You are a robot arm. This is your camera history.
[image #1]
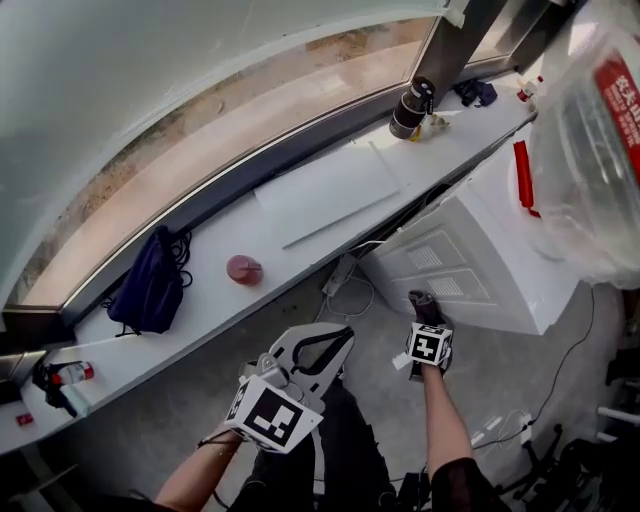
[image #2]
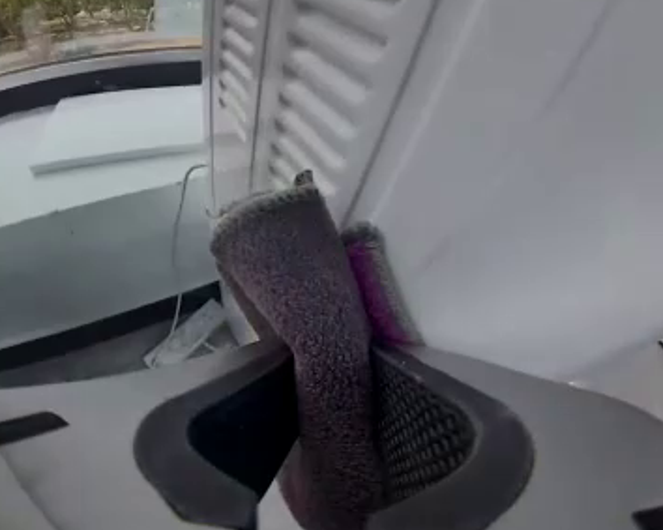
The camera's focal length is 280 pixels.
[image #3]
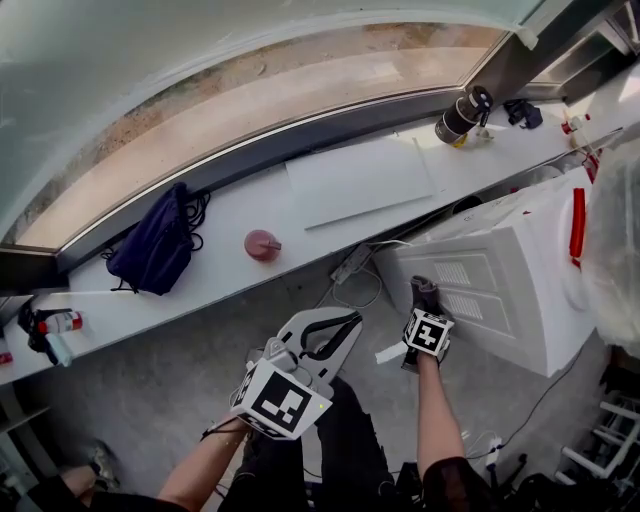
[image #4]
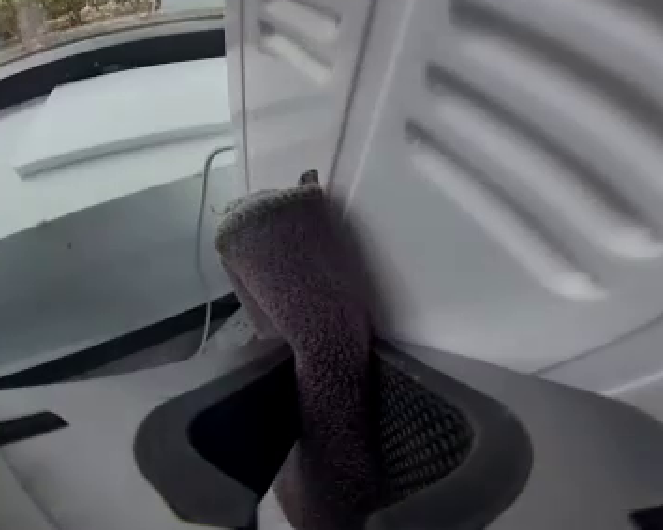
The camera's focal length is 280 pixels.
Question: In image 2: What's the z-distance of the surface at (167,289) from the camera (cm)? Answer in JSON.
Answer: {"result_cm": 48.3}

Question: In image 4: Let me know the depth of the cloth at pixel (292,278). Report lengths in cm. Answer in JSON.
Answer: {"result_cm": 7.3}

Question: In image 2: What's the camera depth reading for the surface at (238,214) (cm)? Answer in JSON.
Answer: {"result_cm": 9.0}

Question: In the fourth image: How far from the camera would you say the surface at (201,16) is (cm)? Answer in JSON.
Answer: {"result_cm": 36.4}

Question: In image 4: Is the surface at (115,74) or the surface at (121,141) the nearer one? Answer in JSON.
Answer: {"result": "surface at (121,141)"}

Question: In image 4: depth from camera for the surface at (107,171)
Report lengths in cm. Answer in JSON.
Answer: {"result_cm": 23.5}

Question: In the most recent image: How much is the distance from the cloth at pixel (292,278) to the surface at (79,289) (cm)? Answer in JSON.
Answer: {"result_cm": 34.6}

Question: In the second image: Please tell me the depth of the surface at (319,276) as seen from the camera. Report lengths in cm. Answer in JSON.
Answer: {"result_cm": 9.2}

